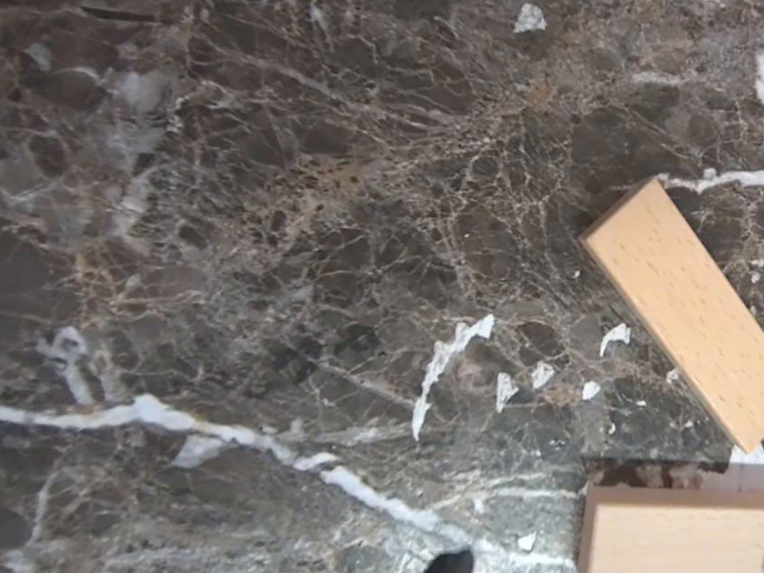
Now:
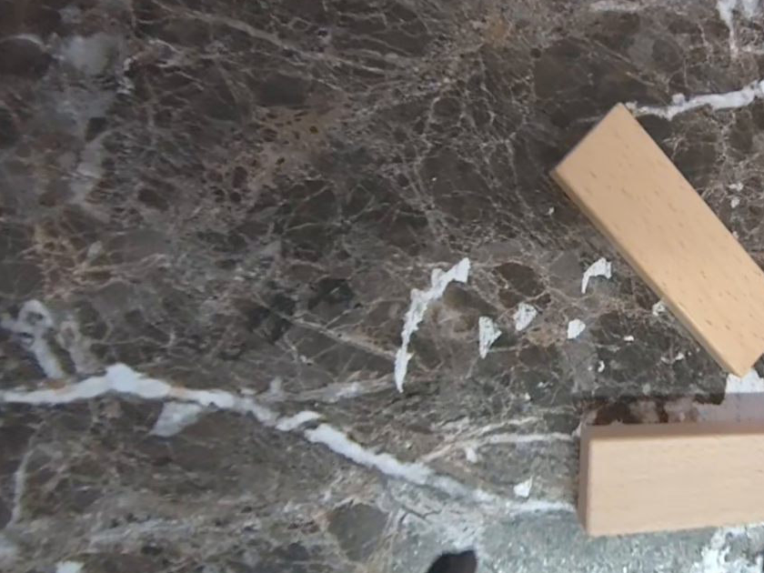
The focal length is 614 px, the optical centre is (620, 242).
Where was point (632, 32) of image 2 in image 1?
[670, 105]
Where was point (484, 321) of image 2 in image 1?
[503, 377]
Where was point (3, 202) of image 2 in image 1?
[47, 229]
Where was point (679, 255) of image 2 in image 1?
[698, 330]
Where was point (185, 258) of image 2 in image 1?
[219, 296]
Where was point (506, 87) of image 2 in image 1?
[543, 151]
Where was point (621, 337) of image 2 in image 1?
[634, 402]
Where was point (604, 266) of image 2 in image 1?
[623, 332]
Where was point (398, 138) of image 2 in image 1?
[435, 193]
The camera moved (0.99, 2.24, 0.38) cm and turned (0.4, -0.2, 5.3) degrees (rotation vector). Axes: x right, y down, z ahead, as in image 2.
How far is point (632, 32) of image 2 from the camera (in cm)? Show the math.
Same point in image 1: (670, 105)
Lens distortion: small, but non-square pixels can throw off triangulation
Estimated depth: about 20.6 cm
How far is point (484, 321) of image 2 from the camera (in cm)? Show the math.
Same point in image 1: (503, 377)
Lens distortion: small, but non-square pixels can throw off triangulation
Estimated depth: about 19.6 cm
